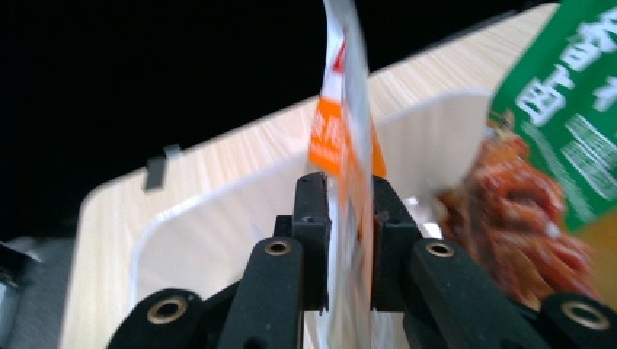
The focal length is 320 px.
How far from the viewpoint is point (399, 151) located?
0.219 meters

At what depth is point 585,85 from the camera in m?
0.134

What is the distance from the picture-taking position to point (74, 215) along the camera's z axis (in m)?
1.001

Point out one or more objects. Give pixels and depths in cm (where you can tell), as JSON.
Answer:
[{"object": "orange-and-white packet", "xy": [342, 146]}, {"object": "pouch", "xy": [560, 95], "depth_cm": 14.5}]

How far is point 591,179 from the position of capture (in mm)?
122

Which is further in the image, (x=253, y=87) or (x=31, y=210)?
(x=31, y=210)

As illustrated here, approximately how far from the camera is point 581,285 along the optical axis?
116 mm

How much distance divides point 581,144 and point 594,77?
0.029m

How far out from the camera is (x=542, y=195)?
5.56 inches

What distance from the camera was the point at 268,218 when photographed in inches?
8.67

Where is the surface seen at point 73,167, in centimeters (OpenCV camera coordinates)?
(-63.3, -1.8, 84.7)

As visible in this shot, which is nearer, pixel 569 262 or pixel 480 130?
pixel 569 262

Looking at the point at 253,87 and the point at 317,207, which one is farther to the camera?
the point at 253,87

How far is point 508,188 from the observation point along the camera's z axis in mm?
163

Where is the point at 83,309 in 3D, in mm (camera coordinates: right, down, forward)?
(-193, 116, 270)

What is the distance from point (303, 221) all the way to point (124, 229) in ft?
0.988

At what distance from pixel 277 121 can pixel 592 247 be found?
0.292m

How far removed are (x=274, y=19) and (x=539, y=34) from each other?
23.19 inches
